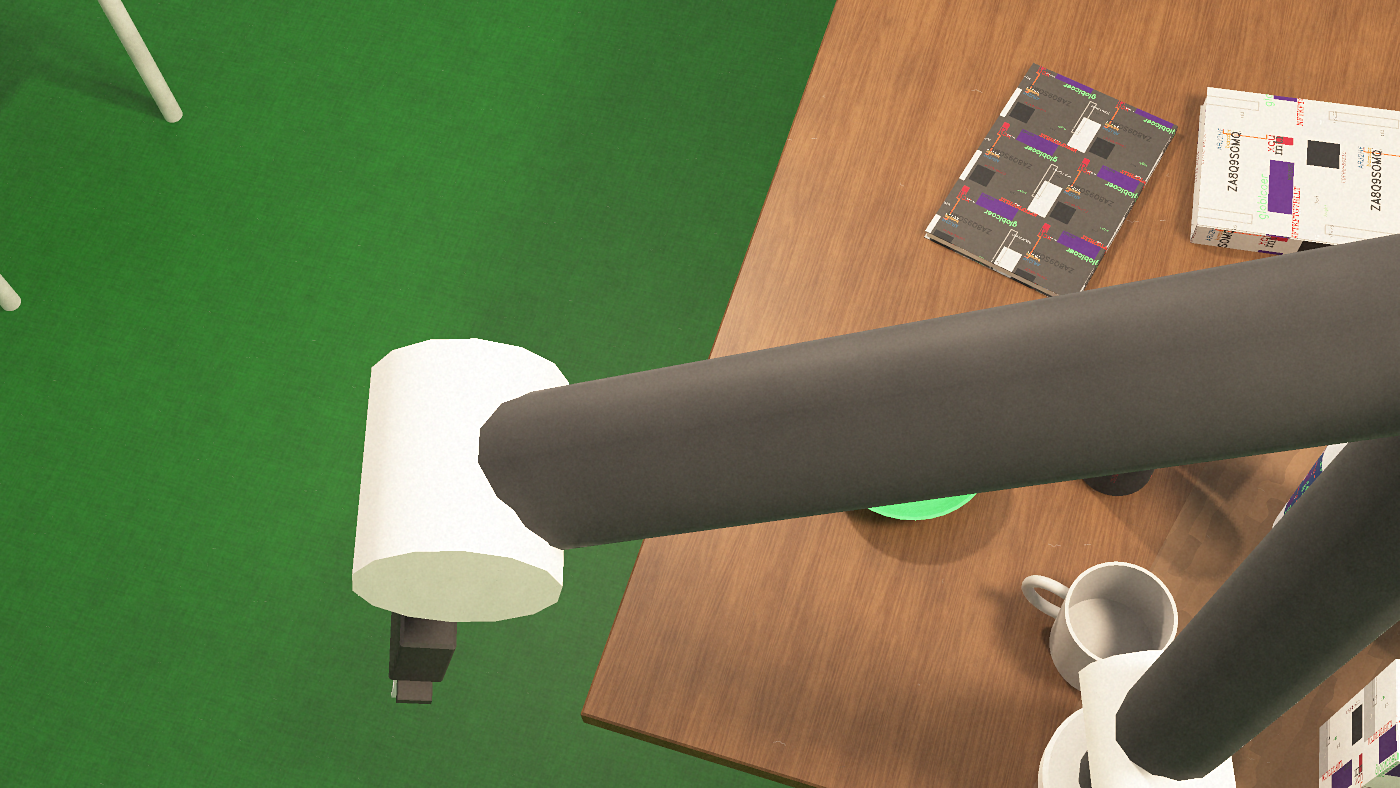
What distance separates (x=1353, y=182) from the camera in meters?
1.530

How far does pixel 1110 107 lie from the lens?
160.4cm

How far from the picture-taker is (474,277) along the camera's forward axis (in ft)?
7.723

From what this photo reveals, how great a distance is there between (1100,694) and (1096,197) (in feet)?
1.850

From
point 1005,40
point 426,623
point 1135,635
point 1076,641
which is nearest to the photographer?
point 426,623

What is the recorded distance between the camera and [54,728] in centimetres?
208.1

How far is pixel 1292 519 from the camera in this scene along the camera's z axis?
83.1 centimetres

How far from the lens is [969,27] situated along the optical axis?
1.672 m

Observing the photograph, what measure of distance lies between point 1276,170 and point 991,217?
271mm

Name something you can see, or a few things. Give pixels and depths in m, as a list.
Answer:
- mug (1105, 615): 1.380 m

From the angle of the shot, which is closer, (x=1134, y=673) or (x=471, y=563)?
(x=471, y=563)

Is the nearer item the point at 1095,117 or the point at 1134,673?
the point at 1134,673

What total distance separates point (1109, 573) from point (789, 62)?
135.5 centimetres

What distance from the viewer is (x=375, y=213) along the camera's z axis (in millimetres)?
2412

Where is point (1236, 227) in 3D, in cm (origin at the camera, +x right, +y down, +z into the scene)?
(49.9, -15.5, 151.4)

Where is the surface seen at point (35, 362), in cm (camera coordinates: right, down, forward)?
(-95.0, -4.5, 232.5)

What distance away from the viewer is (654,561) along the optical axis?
1426mm

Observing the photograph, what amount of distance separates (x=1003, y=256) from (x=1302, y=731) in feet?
1.636
